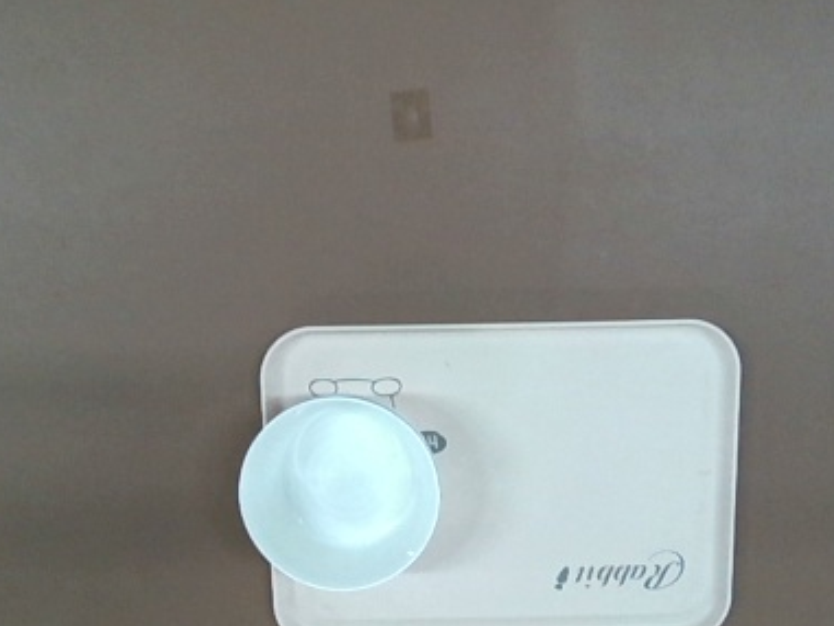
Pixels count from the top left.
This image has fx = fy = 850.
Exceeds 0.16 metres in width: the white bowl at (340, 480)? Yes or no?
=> no
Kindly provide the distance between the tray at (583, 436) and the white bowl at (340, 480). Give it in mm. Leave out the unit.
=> 160
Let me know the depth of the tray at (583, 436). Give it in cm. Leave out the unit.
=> 55.5
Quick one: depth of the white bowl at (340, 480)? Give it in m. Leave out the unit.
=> 0.545
